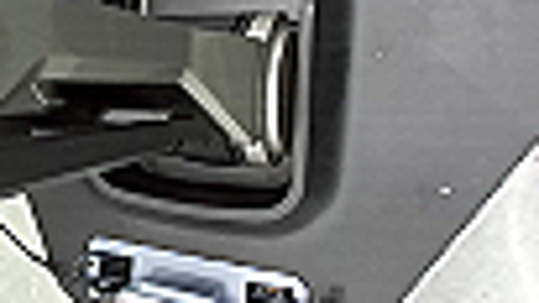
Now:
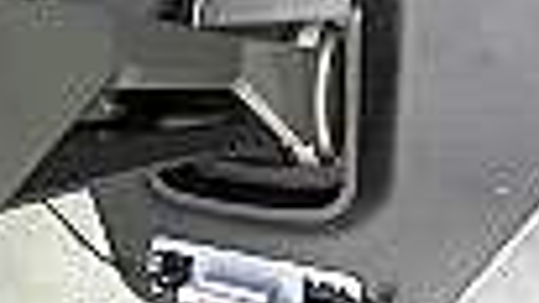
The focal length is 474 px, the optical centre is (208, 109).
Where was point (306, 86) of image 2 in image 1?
[257, 80]
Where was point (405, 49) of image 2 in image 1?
[356, 47]
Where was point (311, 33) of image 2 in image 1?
[264, 23]
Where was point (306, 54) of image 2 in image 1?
[258, 48]
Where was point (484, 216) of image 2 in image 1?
[428, 217]
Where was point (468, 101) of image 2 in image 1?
[416, 101]
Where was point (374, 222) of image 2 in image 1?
[321, 223]
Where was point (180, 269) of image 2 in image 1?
[119, 273]
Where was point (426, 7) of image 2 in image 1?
[377, 5]
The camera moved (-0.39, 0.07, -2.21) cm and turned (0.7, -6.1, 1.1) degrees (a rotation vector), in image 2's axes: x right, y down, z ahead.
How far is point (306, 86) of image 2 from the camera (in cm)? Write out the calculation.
Same point in image 1: (257, 80)
Lens distortion: small
Corrected for the turn = (257, 80) rotated by (-0.7, 6.1, -1.1) degrees = (308, 84)
Disparity in x = 308 - 306 = 2 px, too small to triangulate
Depth ≈ 34.1 cm
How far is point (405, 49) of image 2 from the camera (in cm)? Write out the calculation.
Same point in image 1: (356, 47)
Lens distortion: small
Corrected for the turn = (356, 47) rotated by (-0.7, 6.1, -1.1) degrees = (412, 47)
Disparity in x = 412 - 405 = 7 px, too small to triangulate
Depth ≈ 38.3 cm
